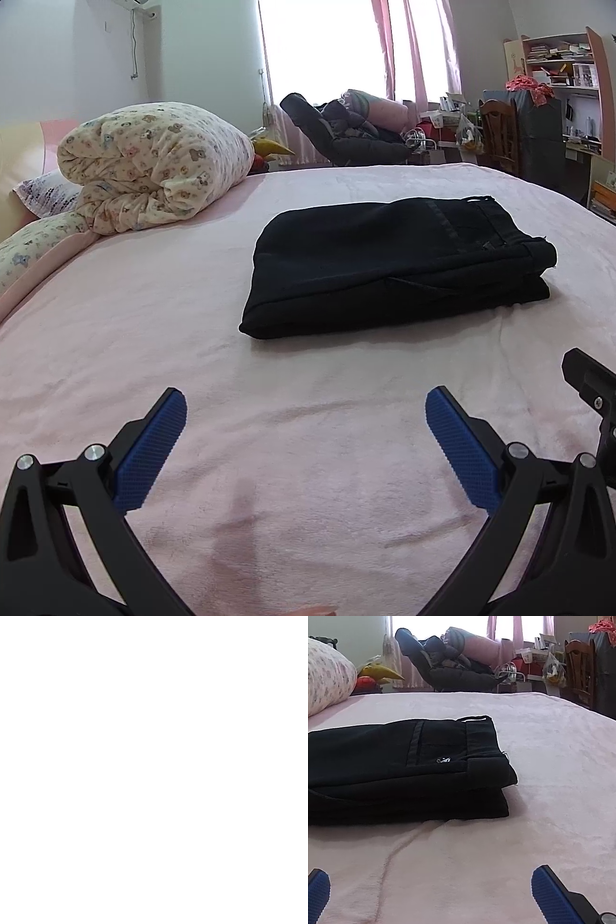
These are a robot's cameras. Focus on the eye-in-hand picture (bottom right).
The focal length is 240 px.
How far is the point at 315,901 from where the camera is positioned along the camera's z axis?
78mm

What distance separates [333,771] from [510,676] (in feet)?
6.716

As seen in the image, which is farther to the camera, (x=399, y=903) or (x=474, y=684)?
(x=474, y=684)

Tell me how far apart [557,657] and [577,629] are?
2.539 feet

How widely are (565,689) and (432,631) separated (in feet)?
4.447

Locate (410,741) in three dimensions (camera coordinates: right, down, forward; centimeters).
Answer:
(-6.7, -3.9, 32.1)

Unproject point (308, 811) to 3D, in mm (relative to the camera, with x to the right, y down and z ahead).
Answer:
(-150, 38, 204)

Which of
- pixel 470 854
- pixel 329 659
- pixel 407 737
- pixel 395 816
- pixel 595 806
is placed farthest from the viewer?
pixel 329 659

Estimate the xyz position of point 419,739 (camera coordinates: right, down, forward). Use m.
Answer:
(-0.056, -0.041, 0.322)

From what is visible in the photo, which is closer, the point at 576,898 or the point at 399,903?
the point at 576,898

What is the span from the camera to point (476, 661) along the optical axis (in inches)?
66.35

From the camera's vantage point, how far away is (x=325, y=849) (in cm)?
18.6

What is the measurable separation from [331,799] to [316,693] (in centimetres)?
68.6

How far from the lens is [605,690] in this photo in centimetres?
153.4

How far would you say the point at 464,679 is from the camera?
160.7 cm

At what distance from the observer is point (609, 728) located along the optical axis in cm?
69.0

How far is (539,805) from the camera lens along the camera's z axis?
0.273 meters

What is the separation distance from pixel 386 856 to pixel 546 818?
0.168 m

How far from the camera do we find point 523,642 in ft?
7.530

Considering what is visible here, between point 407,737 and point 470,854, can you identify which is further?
point 407,737

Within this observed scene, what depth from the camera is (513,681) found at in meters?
2.023

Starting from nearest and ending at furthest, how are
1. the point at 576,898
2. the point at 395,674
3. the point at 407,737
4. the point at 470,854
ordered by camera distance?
the point at 576,898 → the point at 470,854 → the point at 407,737 → the point at 395,674

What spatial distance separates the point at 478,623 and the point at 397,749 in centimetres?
232.1
